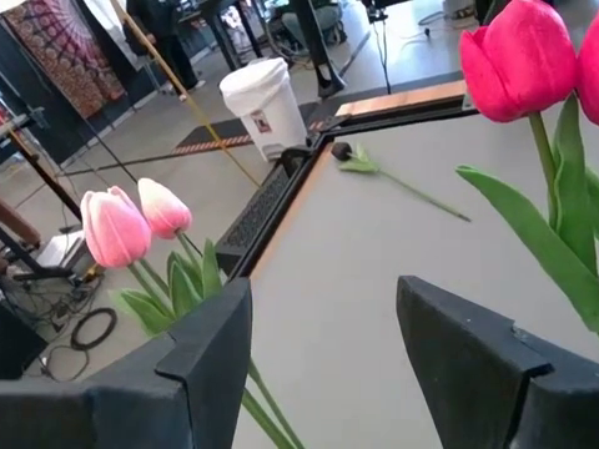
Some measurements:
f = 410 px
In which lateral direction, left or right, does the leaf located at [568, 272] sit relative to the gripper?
right
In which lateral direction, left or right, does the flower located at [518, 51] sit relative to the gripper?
right
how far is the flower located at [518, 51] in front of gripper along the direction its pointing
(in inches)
2.9 in
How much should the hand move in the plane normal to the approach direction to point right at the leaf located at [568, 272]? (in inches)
right 4.6 in, down 1.0 in
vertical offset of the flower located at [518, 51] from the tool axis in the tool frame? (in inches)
up 2.6 in
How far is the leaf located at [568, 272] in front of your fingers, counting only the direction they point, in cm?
6.5 cm
